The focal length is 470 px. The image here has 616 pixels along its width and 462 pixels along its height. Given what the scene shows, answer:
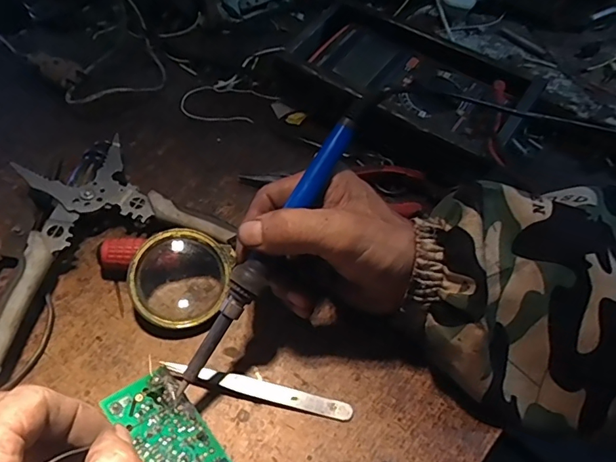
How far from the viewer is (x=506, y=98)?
1.295 feet

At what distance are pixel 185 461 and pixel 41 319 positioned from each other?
15.1 cm

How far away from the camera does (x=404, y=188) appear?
0.394 meters

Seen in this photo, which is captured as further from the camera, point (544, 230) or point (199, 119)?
point (199, 119)

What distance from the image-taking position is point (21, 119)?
0.443 meters

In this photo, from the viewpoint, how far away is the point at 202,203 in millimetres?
386

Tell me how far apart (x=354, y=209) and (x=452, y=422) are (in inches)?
5.68

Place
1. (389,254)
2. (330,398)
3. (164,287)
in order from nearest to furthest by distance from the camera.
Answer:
1. (389,254)
2. (330,398)
3. (164,287)

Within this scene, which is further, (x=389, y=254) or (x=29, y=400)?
(x=389, y=254)

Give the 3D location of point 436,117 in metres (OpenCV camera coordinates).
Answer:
(0.106, -0.094, 0.392)

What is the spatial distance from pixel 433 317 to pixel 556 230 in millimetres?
87

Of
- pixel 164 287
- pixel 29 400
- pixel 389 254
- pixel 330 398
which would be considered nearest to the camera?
pixel 29 400

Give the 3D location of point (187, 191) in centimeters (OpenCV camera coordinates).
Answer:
(-10.3, -3.4, 39.5)

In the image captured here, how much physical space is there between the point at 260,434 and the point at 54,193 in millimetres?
233

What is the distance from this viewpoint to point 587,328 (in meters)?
0.269

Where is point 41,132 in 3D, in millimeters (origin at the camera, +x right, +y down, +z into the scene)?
(-253, -93, 435)

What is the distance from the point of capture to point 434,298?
0.889ft

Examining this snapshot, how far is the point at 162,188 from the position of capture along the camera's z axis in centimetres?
39.8

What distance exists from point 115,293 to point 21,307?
5.8 centimetres

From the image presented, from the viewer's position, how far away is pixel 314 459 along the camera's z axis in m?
0.274

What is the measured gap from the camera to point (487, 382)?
27.0 cm

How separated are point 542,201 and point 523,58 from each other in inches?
9.92

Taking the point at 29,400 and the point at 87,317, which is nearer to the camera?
the point at 29,400
